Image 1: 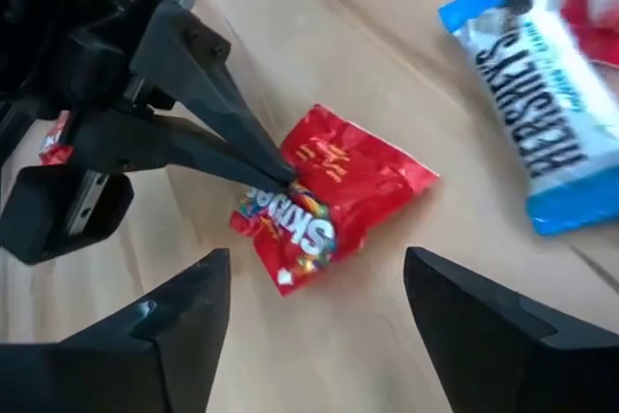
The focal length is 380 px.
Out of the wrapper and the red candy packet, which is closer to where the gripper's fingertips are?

The red candy packet.

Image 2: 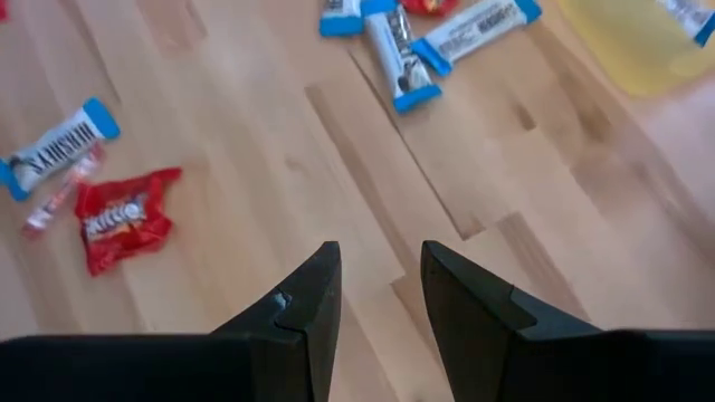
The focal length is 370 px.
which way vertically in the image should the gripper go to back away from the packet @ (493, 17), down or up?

Down.

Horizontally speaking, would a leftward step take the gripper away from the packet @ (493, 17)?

Yes.

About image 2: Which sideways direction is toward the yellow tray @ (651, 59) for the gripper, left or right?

Right.

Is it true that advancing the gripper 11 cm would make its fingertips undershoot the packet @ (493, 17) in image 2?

Yes.

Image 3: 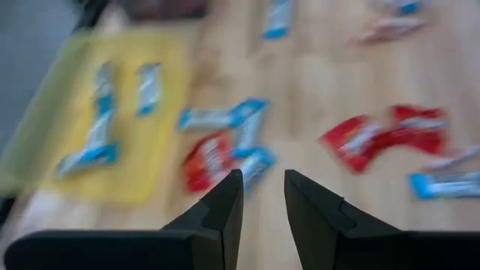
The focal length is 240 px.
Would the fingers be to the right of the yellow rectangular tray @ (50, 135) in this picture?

Yes.

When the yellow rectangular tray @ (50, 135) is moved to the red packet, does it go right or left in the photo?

Right.

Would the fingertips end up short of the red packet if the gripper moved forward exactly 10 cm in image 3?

Yes.

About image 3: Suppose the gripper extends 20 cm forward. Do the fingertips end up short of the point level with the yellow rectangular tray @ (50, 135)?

Yes.

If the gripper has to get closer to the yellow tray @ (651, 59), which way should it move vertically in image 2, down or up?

Up.

